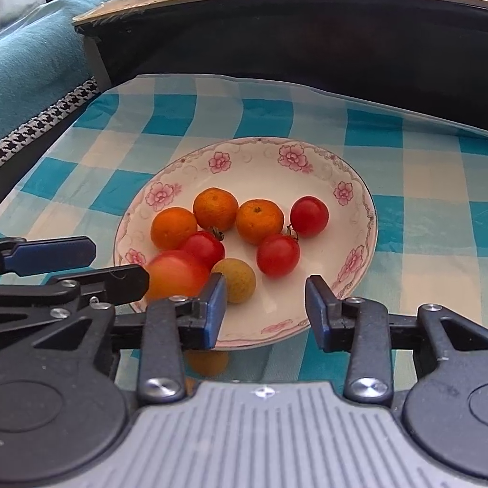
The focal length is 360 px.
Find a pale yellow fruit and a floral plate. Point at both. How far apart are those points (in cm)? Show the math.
Pale yellow fruit: at (237, 279), depth ~ 21.3 cm
Floral plate: at (261, 156), depth ~ 30.1 cm
Difference across the image ~ 8.7 cm
Depth difference = 30.1 - 21.3 = 8.8 cm
Straight-line distance = sqrt(difference across the image**2 + depth difference**2) = sqrt(8.7**2 + 8.8**2) = 12.4 cm
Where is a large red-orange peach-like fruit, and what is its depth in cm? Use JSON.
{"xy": [176, 274], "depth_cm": 20.7}
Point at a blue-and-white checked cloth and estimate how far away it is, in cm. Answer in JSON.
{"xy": [475, 203], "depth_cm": 25.1}
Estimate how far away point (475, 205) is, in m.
0.250
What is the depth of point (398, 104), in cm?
31.4
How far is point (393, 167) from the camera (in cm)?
29.4
